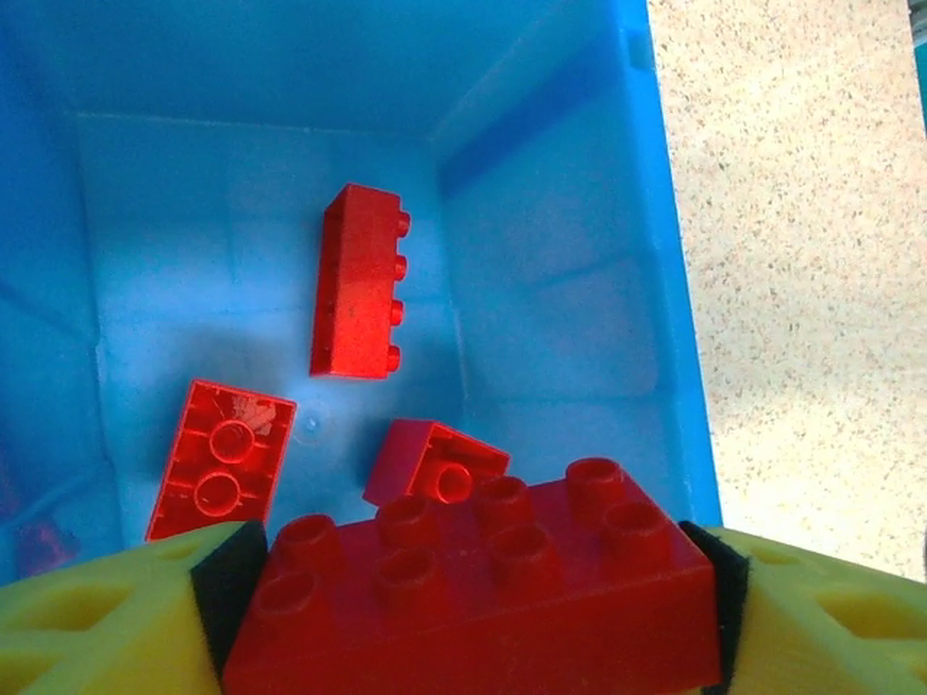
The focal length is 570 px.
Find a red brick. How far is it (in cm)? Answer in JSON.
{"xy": [478, 571], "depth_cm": 8.0}
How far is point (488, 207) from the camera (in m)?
0.21
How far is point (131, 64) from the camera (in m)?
0.17
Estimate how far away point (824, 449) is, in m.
0.34
